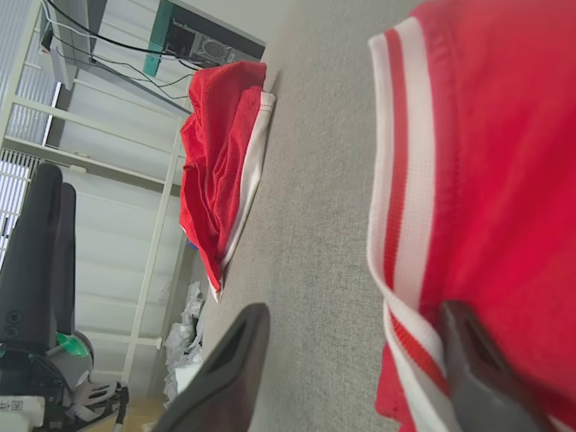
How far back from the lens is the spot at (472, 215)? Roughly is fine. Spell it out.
Ten centimetres.
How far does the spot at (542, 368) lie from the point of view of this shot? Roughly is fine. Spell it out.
Eight centimetres.
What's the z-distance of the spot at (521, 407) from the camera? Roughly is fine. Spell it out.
Six centimetres.
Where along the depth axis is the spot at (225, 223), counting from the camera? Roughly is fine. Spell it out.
Thirty-seven centimetres.
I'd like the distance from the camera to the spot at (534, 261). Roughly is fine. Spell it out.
Nine centimetres.
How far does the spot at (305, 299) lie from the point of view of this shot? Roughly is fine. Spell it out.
Twenty-two centimetres.
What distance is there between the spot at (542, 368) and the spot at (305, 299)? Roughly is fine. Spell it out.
Fifteen centimetres.
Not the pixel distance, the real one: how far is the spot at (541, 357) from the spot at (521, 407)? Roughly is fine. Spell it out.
Two centimetres.
